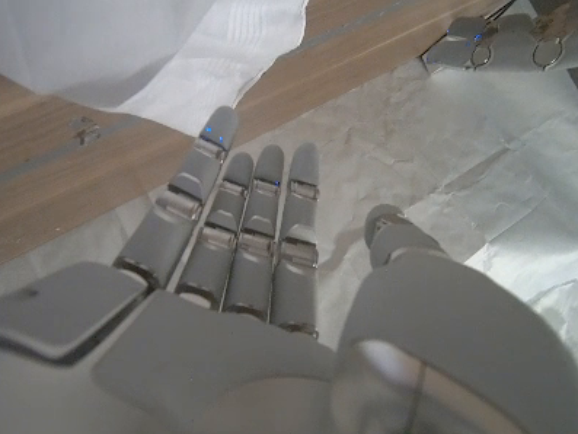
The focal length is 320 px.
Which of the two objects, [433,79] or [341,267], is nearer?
[341,267]

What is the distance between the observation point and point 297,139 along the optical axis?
62.1 centimetres

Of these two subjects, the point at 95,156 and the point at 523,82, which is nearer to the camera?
the point at 95,156

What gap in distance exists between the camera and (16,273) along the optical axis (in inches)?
17.53

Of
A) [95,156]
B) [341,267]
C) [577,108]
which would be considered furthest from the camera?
[577,108]

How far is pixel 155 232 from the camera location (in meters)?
0.099

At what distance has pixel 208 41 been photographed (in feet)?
0.732

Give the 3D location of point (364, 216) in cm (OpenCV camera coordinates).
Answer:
(13.4, 0.1, 59.4)

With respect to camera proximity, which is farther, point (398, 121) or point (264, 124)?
point (398, 121)

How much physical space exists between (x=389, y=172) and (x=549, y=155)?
41.6cm

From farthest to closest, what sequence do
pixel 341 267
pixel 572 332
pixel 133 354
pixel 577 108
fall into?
1. pixel 577 108
2. pixel 572 332
3. pixel 341 267
4. pixel 133 354

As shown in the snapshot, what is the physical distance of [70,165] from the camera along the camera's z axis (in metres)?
0.289

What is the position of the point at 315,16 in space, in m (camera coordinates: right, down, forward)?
(0.022, -0.167, 0.307)

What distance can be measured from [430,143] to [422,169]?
6.1 centimetres

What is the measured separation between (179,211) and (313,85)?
1.435 ft

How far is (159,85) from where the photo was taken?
9.46 inches

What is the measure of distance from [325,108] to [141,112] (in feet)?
1.490

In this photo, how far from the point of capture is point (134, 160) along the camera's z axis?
0.367 meters

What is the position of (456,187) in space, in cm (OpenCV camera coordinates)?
(32.0, -5.1, 64.9)

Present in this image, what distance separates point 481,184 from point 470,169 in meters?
0.033

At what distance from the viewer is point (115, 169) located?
14.20 inches

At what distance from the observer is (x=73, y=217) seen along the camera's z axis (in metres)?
0.426

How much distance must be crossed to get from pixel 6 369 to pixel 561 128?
1.024m
